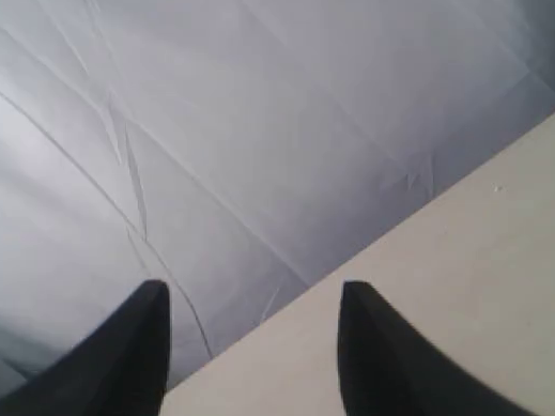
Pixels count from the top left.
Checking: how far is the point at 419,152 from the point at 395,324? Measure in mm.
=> About 720 millimeters.
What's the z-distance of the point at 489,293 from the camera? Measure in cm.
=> About 48.0 centimeters.
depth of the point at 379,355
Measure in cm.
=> About 9.1 centimeters.
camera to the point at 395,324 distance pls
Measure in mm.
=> About 99 millimeters.
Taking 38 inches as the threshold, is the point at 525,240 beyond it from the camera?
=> No.
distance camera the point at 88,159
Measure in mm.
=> About 824 millimeters.
